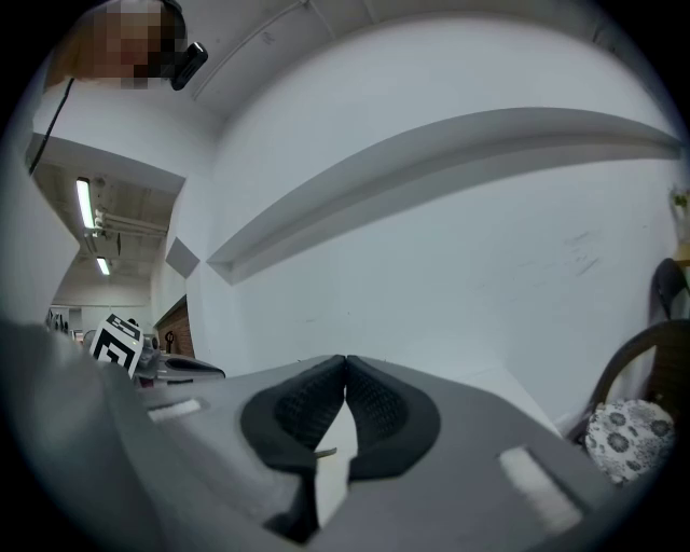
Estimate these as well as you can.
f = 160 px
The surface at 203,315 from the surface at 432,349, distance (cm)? 109.0 centimeters
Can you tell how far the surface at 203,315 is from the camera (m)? 0.712 meters
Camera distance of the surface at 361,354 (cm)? 53.5 centimeters
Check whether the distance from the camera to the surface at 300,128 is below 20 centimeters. No
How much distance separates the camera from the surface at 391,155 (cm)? 44.7 centimeters
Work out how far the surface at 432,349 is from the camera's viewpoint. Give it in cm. 44.3 centimeters
